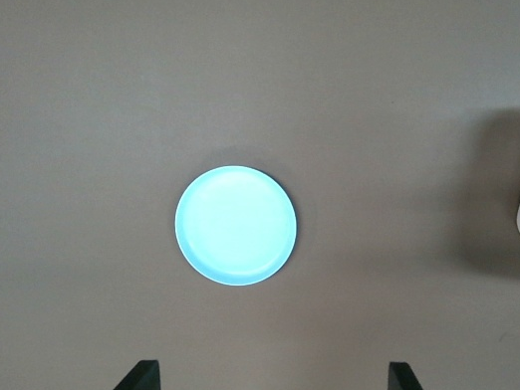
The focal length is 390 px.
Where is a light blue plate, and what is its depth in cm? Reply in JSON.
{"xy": [236, 223], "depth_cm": 60.2}
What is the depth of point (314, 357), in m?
0.650
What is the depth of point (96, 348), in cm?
65.8
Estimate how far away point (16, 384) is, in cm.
67.5
